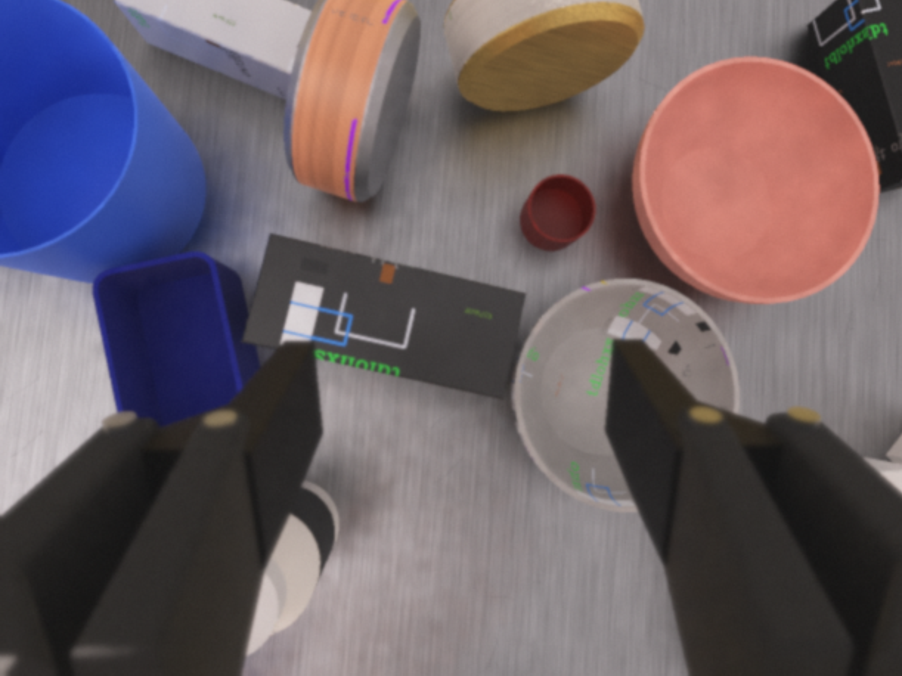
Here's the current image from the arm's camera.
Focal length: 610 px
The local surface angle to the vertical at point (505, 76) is 0°.
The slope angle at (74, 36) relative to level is 88°.
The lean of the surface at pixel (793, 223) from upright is 48°.
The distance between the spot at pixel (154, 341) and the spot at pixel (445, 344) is 6 inches.
